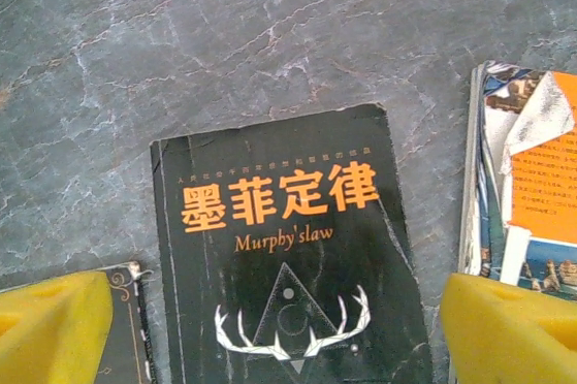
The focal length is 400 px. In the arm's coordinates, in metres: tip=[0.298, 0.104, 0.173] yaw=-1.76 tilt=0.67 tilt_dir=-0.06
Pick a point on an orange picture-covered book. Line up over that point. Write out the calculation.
Orange picture-covered book: at (545, 195)
Where the gripper would land: (302, 252)
Error right in the picture ≈ 0.143 m
Error up in the picture ≈ 0.031 m
Picture right, in the arm's axes = (cos(yaw), sin(yaw)) = (cos(-1.76), sin(-1.76)) = (-0.188, -0.982)
Picture up, in the arm's axes = (-sin(yaw), cos(yaw)) = (0.982, -0.188)
Move = error right · picture right + error up · picture up = 0.143 · (-0.188, -0.982) + 0.031 · (0.982, -0.188) = (0.004, -0.146) m
New position = tip + move = (0.298, 0.104) + (0.004, -0.146) = (0.302, -0.042) m
Distance to move = √(0.004² + (-0.146)²) = 0.146 m
Lined up to begin with (within 0.02 m)? 0.146 ≥ 0.02, so no
